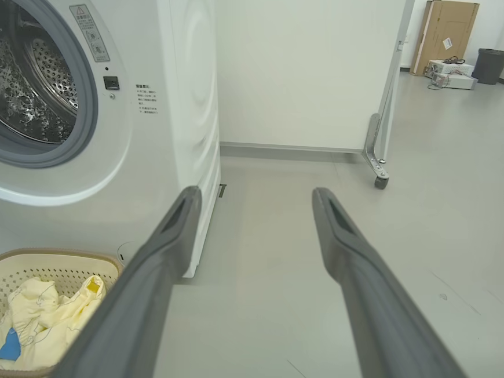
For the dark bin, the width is twenty-three centimetres.
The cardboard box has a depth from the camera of two hundred fifty-four centimetres.
